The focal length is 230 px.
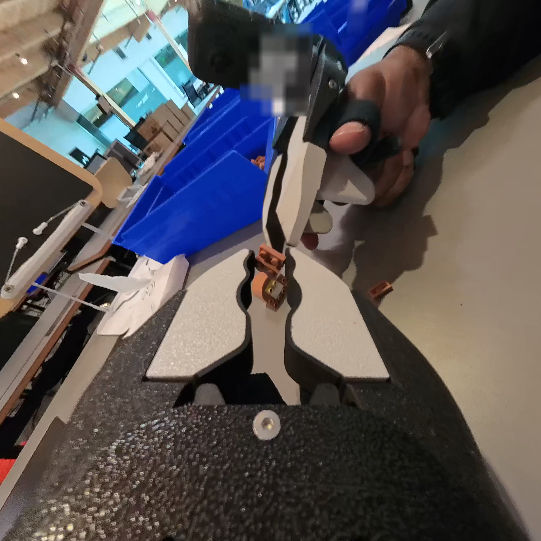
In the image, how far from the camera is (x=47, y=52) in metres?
4.813

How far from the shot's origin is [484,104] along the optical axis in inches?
8.38

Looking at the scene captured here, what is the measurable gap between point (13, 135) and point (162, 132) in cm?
226.0

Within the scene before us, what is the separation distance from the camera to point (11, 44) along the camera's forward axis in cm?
415.8

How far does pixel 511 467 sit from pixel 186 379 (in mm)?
147

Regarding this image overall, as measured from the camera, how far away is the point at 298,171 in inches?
4.93

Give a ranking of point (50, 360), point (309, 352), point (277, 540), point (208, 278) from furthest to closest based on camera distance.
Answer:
1. point (50, 360)
2. point (208, 278)
3. point (309, 352)
4. point (277, 540)

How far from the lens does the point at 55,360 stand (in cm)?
132.6

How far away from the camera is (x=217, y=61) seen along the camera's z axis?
0.163m

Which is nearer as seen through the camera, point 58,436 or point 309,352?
point 309,352

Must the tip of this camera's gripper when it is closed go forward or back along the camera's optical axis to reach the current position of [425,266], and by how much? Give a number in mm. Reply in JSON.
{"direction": "forward", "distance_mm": 24}

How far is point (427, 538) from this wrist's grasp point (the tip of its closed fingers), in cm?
12.2

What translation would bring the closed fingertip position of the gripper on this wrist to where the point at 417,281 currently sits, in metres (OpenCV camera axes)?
(0.107, 0.019, 0.022)

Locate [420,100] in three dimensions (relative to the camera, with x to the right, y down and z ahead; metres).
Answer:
(0.120, -0.136, 0.182)

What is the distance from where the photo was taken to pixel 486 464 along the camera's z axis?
0.346 ft

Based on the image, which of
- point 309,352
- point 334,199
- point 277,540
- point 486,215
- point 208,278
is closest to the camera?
point 277,540

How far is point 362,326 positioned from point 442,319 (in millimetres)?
103

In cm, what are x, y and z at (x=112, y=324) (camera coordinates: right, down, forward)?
(-31.4, 10.7, 45.1)

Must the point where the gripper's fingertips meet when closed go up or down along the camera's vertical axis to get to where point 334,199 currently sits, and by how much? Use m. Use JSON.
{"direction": "up", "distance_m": 0.032}

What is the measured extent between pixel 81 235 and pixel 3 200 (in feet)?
6.827

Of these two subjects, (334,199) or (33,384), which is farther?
(33,384)

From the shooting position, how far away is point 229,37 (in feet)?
0.499

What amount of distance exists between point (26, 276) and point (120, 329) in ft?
0.569

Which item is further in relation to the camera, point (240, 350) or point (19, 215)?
point (19, 215)

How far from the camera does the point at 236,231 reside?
364 millimetres

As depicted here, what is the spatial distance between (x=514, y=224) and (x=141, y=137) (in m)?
3.162

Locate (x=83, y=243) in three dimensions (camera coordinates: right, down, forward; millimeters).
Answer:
(-1717, -252, 2085)
